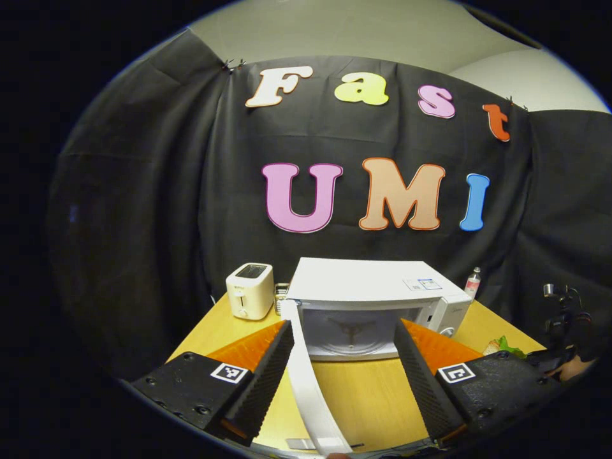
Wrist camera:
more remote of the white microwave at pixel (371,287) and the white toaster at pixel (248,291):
the white toaster
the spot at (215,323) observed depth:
21 inches
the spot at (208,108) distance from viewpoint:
26 inches
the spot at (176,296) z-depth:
27 inches
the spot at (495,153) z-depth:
23 inches
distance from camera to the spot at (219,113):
28 inches
